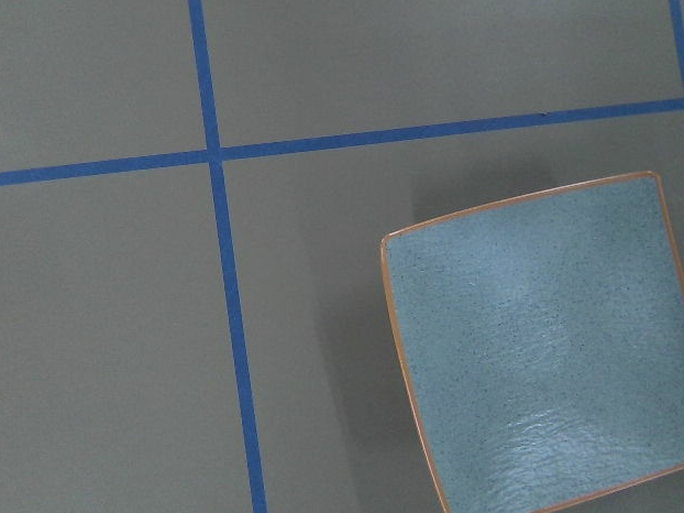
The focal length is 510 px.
Input: Estimate the distance from the camera to the spot at pixel (363, 347). (Unit: inches)
Output: Around 15.8 inches.
Input: From this vantage point, how far off is the spot at pixel (145, 313), in inches?
Output: The camera is 15.2 inches from the spot at pixel (145, 313).
Input: How far does the camera sit from the spot at pixel (491, 188), in inches?
Output: The spot at pixel (491, 188) sits about 16.5 inches away.
